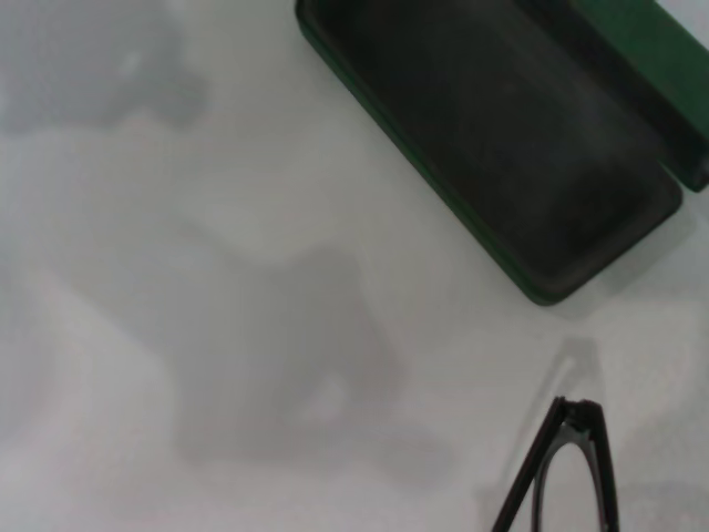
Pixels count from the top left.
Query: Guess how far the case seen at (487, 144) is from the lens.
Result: Around 236 mm.
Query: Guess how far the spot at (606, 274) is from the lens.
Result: Around 229 mm.
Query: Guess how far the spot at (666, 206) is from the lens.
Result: Around 227 mm.
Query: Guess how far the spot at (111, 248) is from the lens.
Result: Around 247 mm.
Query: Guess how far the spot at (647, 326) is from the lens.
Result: Around 225 mm.
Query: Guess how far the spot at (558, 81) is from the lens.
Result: Around 237 mm.
